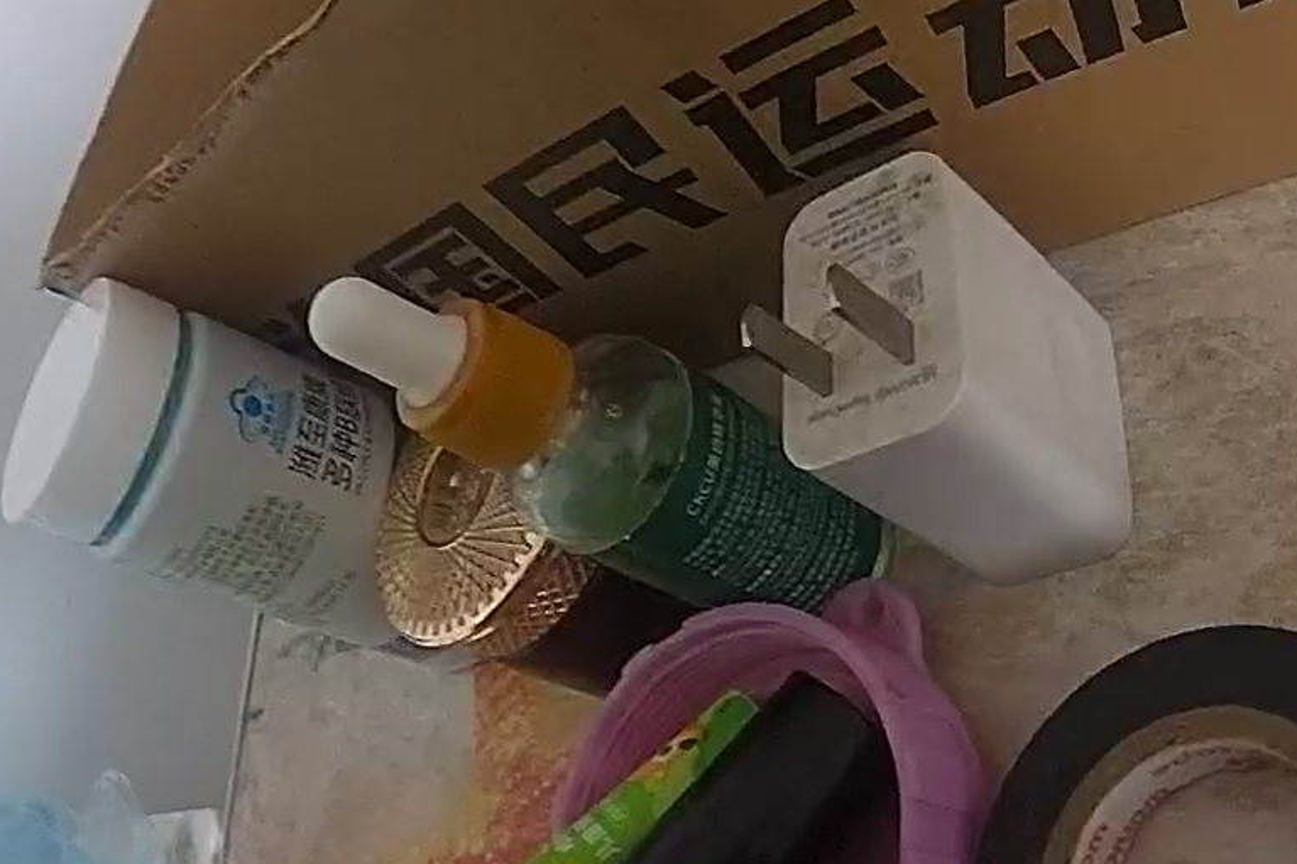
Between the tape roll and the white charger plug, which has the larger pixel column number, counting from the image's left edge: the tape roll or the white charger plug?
The tape roll.
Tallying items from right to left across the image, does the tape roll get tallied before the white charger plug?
Yes.
